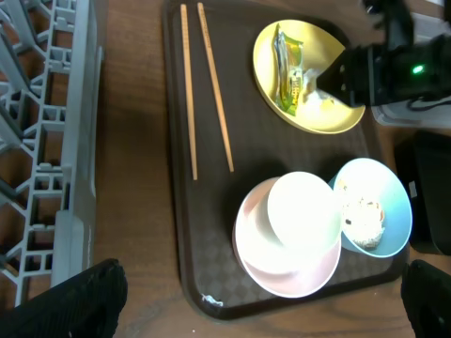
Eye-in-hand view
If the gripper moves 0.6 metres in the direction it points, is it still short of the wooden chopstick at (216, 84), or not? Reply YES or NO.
NO

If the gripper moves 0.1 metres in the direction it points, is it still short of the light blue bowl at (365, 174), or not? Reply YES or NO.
YES

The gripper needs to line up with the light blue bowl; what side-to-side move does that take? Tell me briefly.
Best guess: 0.137 metres to the right.

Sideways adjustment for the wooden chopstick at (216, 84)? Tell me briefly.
0.056 metres to the left, approximately.

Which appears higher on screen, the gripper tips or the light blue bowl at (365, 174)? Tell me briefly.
In the 2D image, the light blue bowl at (365, 174) appears higher than the gripper tips.

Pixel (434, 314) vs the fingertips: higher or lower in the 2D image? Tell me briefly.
In the 2D image, pixel (434, 314) appears lower than the fingertips.

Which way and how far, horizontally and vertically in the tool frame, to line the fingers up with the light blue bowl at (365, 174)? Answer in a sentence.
You'd move 0.137 metres to the right and 0.112 metres down.

